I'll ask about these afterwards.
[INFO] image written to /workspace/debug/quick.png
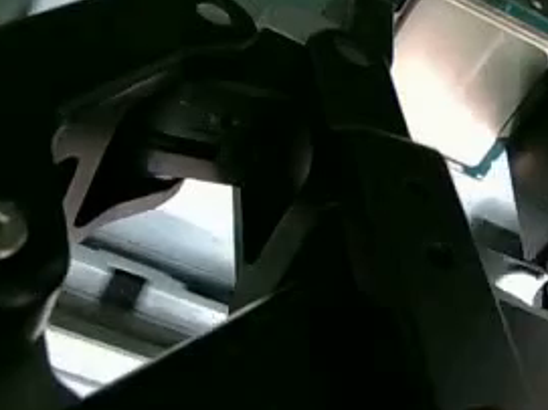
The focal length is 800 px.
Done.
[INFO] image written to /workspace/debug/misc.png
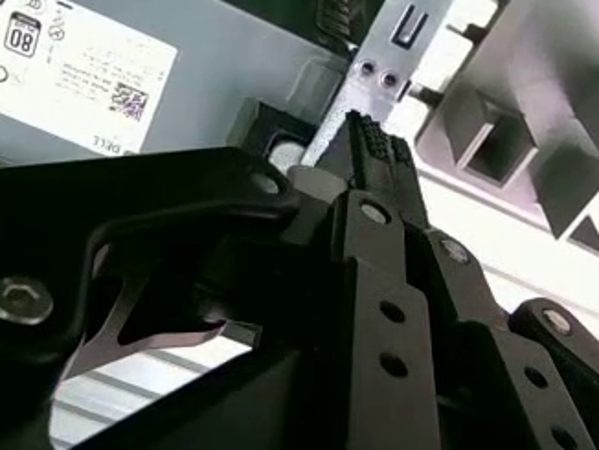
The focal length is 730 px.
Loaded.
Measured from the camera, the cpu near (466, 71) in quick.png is 5.7 inches away.
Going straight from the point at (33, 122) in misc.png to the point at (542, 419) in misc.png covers 7.2 inches.
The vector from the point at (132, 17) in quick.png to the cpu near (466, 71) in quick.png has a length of 2.7 inches.
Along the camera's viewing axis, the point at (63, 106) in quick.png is 3.4 inches out.
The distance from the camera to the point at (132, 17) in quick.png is 4.0 inches.
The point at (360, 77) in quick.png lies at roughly 4.2 inches from the camera.
